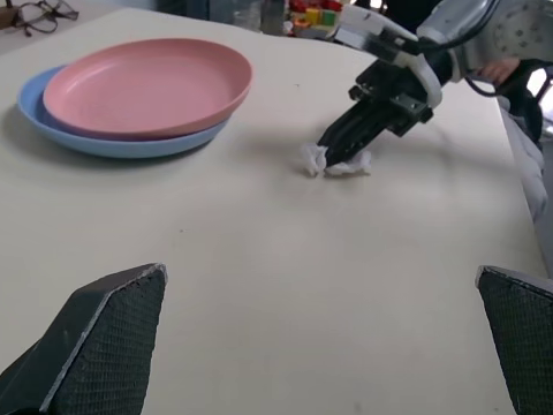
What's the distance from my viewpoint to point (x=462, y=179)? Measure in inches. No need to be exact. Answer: 16 inches
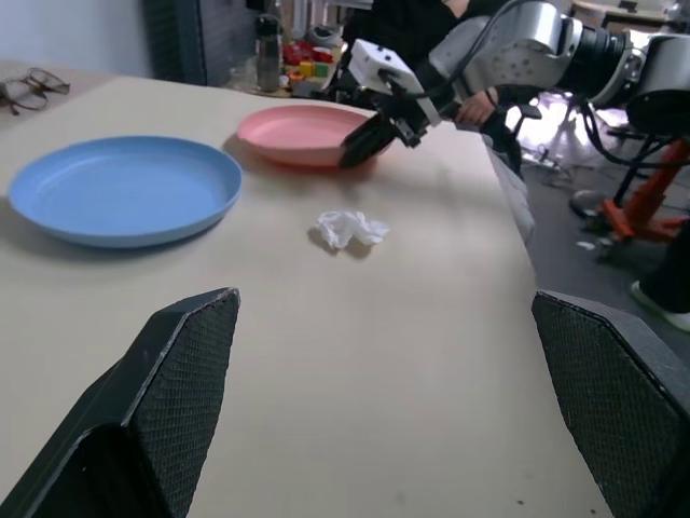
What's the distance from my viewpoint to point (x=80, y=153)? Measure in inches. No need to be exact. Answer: 17 inches
